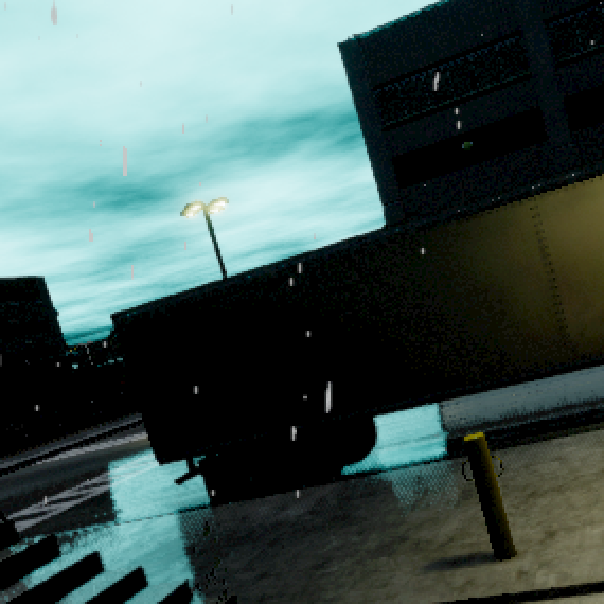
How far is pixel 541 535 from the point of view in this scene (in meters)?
6.17

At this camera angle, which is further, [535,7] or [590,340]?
[535,7]

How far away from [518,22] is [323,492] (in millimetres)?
25640

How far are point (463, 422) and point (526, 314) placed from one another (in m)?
5.30

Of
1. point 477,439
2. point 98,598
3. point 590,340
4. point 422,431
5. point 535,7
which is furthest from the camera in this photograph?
point 535,7

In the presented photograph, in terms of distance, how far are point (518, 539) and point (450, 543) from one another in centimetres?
77

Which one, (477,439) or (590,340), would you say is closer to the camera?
(477,439)

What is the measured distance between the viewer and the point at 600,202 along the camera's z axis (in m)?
9.27

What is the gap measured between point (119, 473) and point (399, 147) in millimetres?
18770

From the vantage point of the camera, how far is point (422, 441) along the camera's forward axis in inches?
540

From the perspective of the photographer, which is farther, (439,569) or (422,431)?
(422,431)

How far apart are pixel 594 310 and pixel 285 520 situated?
5454 millimetres

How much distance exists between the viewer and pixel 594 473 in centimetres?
749

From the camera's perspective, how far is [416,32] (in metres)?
31.4

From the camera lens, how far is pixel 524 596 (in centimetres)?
513

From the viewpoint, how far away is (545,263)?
9.63m

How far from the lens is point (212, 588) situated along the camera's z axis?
7.74m

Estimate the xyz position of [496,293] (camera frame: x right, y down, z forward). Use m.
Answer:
(2.97, -0.11, 9.95)

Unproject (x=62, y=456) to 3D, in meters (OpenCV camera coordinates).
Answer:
(-12.60, 8.59, 38.46)

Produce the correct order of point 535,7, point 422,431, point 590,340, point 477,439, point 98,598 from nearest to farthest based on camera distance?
point 477,439 → point 98,598 → point 590,340 → point 422,431 → point 535,7

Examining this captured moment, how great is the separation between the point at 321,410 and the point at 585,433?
4300 millimetres

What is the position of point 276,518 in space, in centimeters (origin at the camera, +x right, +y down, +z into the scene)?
(-34, 327, 1004)

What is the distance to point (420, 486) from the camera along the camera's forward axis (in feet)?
30.6
